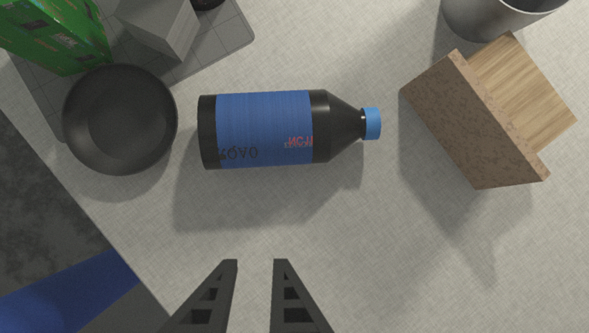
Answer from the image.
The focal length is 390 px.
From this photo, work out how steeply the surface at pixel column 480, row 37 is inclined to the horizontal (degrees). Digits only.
85
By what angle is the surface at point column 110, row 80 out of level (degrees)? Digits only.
42
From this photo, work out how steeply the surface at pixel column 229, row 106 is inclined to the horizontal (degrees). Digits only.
31
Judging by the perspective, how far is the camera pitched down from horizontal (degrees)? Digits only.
86
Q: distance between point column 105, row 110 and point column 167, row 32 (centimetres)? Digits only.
10.9
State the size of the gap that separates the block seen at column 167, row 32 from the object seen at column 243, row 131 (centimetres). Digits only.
4.6
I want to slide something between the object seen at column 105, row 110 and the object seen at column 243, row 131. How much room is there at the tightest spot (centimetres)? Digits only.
2.5
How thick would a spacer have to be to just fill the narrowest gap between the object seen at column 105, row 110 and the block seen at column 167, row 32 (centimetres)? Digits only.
2.3
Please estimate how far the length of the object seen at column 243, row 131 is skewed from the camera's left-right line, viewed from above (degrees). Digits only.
4
